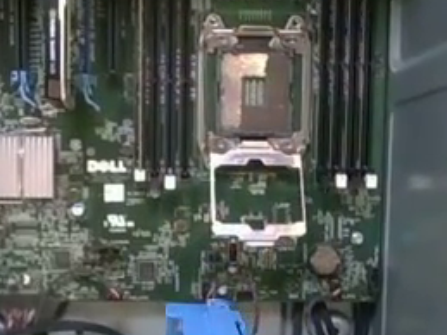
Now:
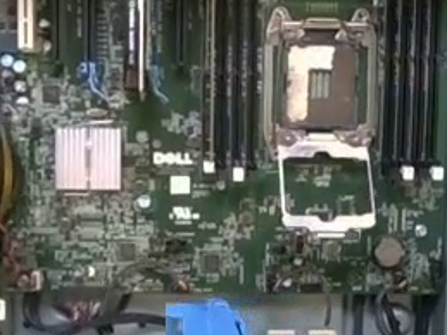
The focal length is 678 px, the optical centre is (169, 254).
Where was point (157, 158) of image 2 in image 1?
[91, 165]
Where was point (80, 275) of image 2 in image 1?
[14, 283]
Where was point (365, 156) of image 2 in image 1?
[298, 164]
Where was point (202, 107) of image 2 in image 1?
[135, 115]
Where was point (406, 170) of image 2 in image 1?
[339, 177]
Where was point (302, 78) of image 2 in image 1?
[236, 86]
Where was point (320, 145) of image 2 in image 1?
[253, 153]
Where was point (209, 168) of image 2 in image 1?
[140, 176]
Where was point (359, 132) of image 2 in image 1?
[294, 139]
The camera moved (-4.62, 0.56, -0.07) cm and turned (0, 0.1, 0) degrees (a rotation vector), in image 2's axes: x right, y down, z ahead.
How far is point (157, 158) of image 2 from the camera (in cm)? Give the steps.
In image 1: (91, 165)
Lens distortion: small
Without the rotation = (91, 165) rotated by (0, -0.1, 0) degrees = (90, 165)
Disparity in x = 90 - 157 = -67 px
Pixels from centre = 90 - 169 = -79 px
Depth = (focal length × move right - pixels from centre × move ahead) / disparity = (678 × (-4.62) - (-79) × (-0.07)) / (-67) = (-3132.36 - 5.53) / (-67) = -3137.89 / (-67) = 46.8 cm
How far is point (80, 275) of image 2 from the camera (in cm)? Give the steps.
In image 1: (14, 283)
Lens distortion: small
Without the rotation = (14, 283) rotated by (0, -0.1, 0) degrees = (13, 283)
Disparity in x = 13 - 80 = -67 px
Pixels from centre = 13 - 169 = -156 px
Depth = (focal length × move right - pixels from centre × move ahead) / disparity = (678 × (-4.62) - (-156) × (-0.07)) / (-67) = (-3132.36 - 10.92) / (-67) = -3143.28 / (-67) = 46.9 cm
